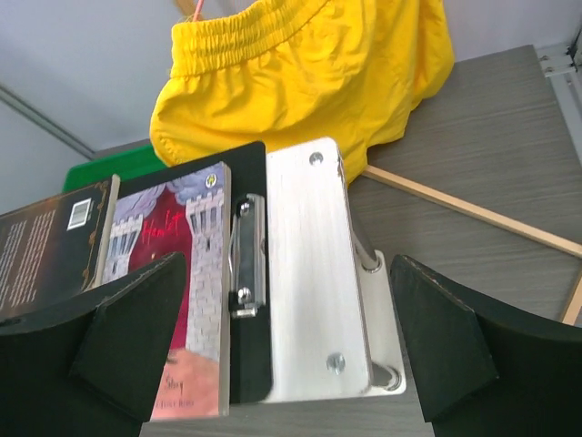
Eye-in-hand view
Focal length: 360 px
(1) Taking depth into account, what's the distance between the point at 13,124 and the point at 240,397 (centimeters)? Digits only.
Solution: 95.3
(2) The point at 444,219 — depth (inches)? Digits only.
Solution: 23.1
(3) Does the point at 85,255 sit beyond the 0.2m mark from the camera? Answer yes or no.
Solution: Yes
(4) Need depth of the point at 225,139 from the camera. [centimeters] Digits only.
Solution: 42.4
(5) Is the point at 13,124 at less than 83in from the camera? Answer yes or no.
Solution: Yes
